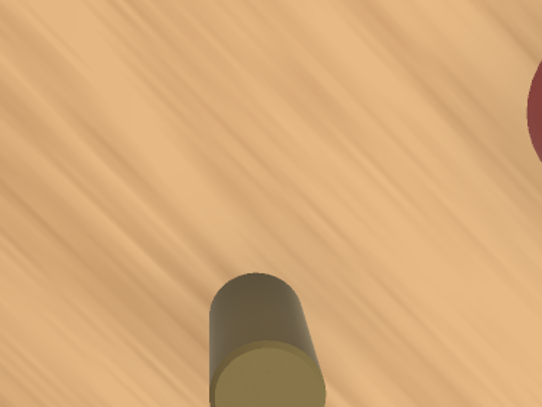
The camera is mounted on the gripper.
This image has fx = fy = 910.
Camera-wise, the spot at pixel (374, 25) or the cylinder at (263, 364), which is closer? cylinder at (263, 364)
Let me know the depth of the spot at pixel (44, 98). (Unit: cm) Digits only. 25.9
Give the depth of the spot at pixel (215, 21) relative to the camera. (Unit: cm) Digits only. 25.8
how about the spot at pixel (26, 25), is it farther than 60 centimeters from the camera no
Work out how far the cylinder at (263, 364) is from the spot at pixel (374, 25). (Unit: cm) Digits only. 10.3
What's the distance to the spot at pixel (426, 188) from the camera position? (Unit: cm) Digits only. 27.3
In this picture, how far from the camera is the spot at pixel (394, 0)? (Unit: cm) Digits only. 26.0
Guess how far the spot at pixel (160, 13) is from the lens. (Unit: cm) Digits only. 25.6
